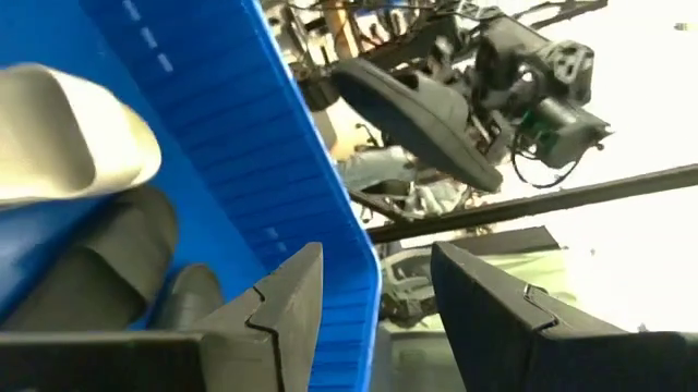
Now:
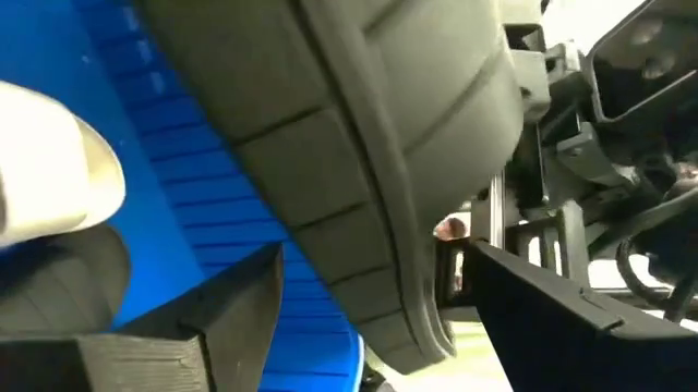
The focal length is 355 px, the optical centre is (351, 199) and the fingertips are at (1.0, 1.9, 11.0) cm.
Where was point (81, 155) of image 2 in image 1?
[127, 126]
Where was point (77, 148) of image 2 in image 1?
[125, 119]
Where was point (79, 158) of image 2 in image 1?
[126, 128]
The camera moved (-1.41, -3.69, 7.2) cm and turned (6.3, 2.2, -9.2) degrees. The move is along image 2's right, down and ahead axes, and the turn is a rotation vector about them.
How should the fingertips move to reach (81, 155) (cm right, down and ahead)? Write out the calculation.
Same point in image 1: (127, 126)
Lens distortion: small
Corrected for the turn = (127, 126) rotated by (-6.3, -2.2, 9.2) degrees = (124, 129)
Shift in x = 124 - 81 = 43 px
Pixels from centre = 124 - 351 = -227 px
Depth = (focal length * move right - pixels from centre * move ahead) / shift = (355 * (-1.41) - (-227) * 7.2) / 43 = (-500.55 - (-1634.4)) / 43 = 1133.85 / 43 = 26.4 cm
Right of the camera ~ -20.4 cm
Down from the camera ~ -3.3 cm
From the fingertips = (right, down, depth) - fingertips = (-20.4, -3.3, 26.4) - (1.0, 1.9, 11.0) = (-21.4, -5.2, 15.4) cm
If I closed now, would that point be between the fingertips? no
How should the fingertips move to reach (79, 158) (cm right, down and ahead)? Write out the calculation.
Same point in image 1: (126, 128)
Lens distortion: small
Corrected for the turn = (126, 128) rotated by (-6.3, -2.2, 9.2) degrees = (123, 130)
Shift in x = 123 - 79 = 44 px
Pixels from centre = 123 - 351 = -228 px
Depth = (focal length * move right - pixels from centre * move ahead) / shift = (355 * (-1.41) - (-228) * 7.2) / 44 = (-500.55 - (-1641.6)) / 44 = 1141.05 / 44 = 25.9 cm
Right of the camera ~ -20.2 cm
Down from the camera ~ -3.0 cm
From the fingertips = (right, down, depth) - fingertips = (-20.2, -3.0, 25.9) - (1.0, 1.9, 11.0) = (-21.2, -4.9, 14.9) cm
If I closed now, would that point be between the fingertips? no
